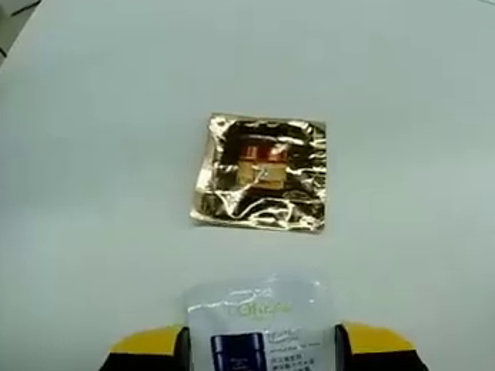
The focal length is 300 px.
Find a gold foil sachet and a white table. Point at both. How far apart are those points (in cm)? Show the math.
Gold foil sachet: at (261, 171), depth ≈ 15.1 cm
White table: at (428, 104), depth ≈ 17.1 cm
Offset across the image ≈ 11.9 cm
Depth offset = 17.1 - 15.1 = 2.0 cm
Distance = √(offset across the image² + depth offset²) = √(11.9² + 2.0²) = 12.1 cm
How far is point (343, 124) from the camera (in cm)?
16.4
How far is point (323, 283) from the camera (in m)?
0.13
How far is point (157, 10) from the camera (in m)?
0.22
